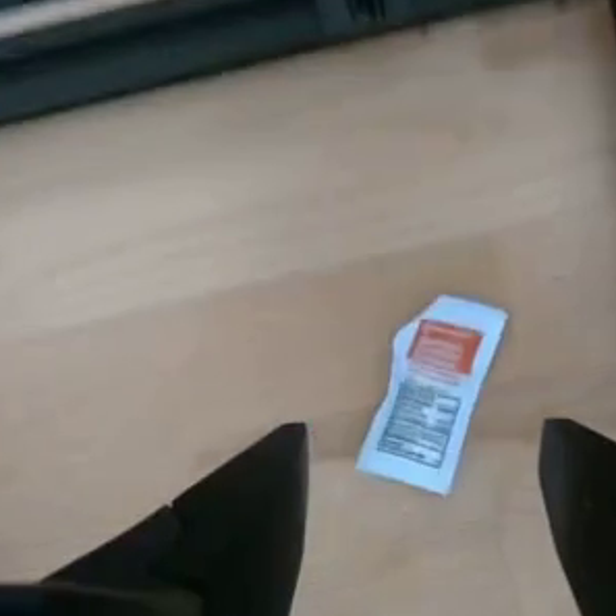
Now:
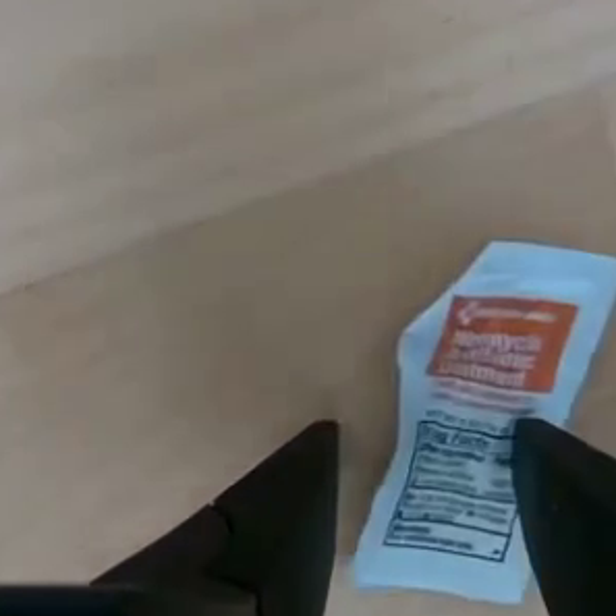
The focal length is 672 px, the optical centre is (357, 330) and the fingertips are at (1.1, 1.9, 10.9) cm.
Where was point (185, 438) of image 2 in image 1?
[282, 380]
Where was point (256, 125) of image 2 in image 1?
[335, 232]
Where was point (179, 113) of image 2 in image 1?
[302, 222]
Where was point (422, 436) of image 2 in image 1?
[402, 391]
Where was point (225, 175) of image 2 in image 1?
[317, 253]
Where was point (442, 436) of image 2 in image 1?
[412, 391]
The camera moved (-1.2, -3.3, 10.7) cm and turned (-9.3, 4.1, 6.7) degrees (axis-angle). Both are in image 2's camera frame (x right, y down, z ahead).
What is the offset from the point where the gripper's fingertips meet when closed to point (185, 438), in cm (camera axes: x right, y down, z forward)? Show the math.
Same point in image 1: (282, 380)
Lens distortion: small
Corrected for the turn = (282, 380) rotated by (9.3, -4.1, -6.7) degrees = (233, 282)
Shift in y = 282 − 438 = -156 px
Pixels from centre = 282 − 330 = -48 px
Depth = (focal length × move down − pixels from centre × move ahead) ÷ shift = (672 × (-3.3) − (-48) × 10.7) ÷ (-156) = (-2217.6 − (-513.6)) ÷ (-156) = -1704 ÷ (-156) = 10.9 cm
Right of the camera = (x − centre x) × depth ÷ focal length = (185 − 357) × 10.9 ÷ 672 = -2.8 cm
Down from the camera = (y − centre y) × depth ÷ focal length = (438 − 330) × 10.9 ÷ 672 = 1.8 cm
Offset = (right, down, depth) − fingertips = (-2.8, 1.8, 10.9) − (1.1, 1.9, 10.9) = (-3.9, -0.1, 0.0) cm
Between the fingers? maybe
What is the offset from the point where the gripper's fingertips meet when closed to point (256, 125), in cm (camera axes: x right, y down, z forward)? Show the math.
Same point in image 1: (335, 232)
Lens distortion: small, but the point shifts too little to triangulate reliably
Depth ≈ 9.2 cm
Right of the camera = (x − centre x) × depth ÷ focal length = (256 − 357) × 9.2 ÷ 672 = -1.4 cm
Down from the camera = (y − centre y) × depth ÷ focal length = (125 − 330) × 9.2 ÷ 672 = -2.8 cm
Offset = (right, down, depth) − fingertips = (-1.4, -2.8, 9.2) − (1.1, 1.9, 10.9) = (-2.5, -4.7, -1.7) cm
Between the fingers? no
